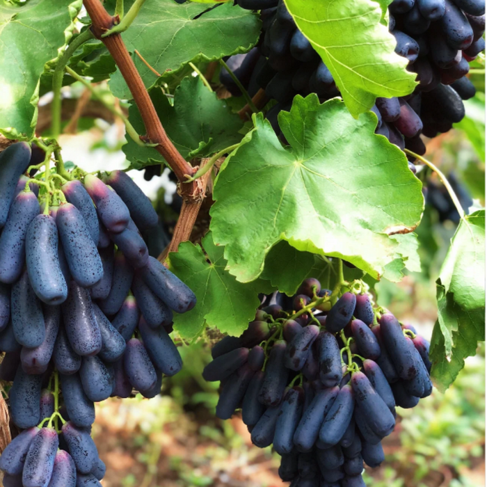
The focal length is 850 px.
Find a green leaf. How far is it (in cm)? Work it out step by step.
Pixel: (314, 190)
Edges: (212, 206), (417, 179)
Apparent size = sqrt((417 - 212)^2 + (206 - 179)^2) = 207 px
Actual size: about 11.2 cm
Distance from the camera = focal length * actual size / apparent size = 850 * 11.2 / 207 = 46.0 cm
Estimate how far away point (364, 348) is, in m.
0.498
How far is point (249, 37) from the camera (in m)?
0.497
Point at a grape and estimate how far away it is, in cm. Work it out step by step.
Pixel: (78, 246)
Edges: (64, 204), (92, 285)
Apparent size = sqrt((92 - 64)^2 + (285 - 204)^2) = 86 px
Actual size: about 4.2 cm
Distance from the camera = focal length * actual size / apparent size = 850 * 4.2 / 86 = 41.5 cm
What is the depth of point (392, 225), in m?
0.451
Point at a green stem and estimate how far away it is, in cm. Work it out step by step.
Pixel: (59, 80)
Edges: (52, 136), (87, 28)
Apparent size = sqrt((87 - 52)^2 + (136 - 28)^2) = 114 px
Actual size: about 5.9 cm
Distance from the camera = focal length * actual size / apparent size = 850 * 5.9 / 114 = 44.0 cm
